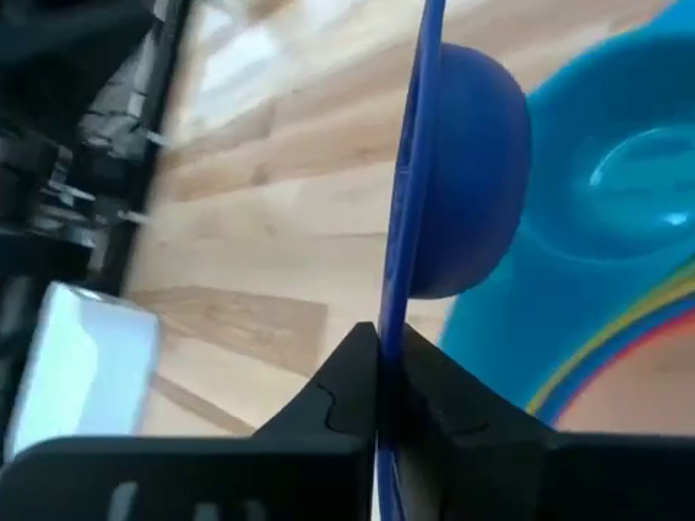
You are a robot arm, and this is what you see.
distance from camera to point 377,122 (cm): 29.8
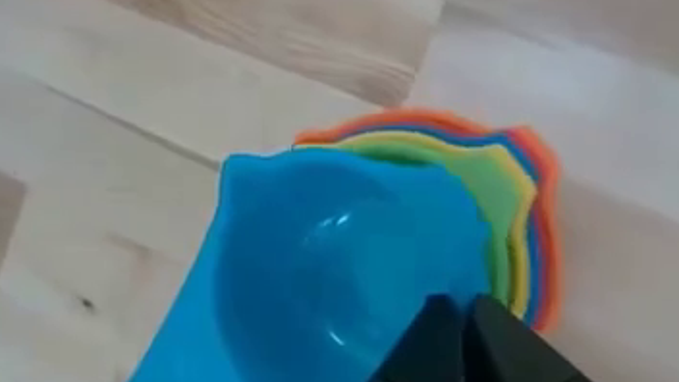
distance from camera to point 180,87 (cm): 25.9
